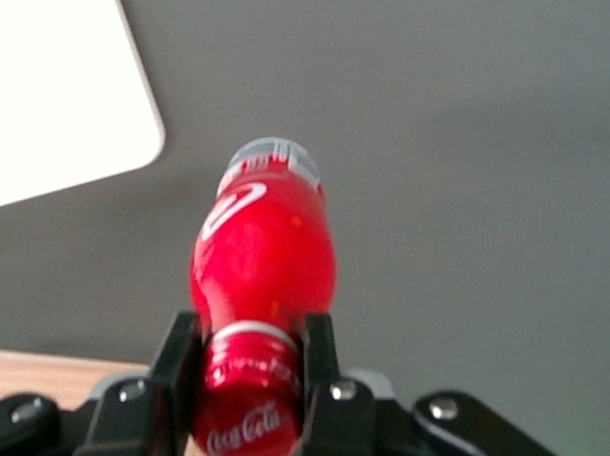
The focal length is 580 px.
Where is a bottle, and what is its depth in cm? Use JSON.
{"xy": [261, 253], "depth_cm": 18.0}
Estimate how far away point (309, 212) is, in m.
0.21
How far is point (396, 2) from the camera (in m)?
0.52
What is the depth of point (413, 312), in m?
0.60
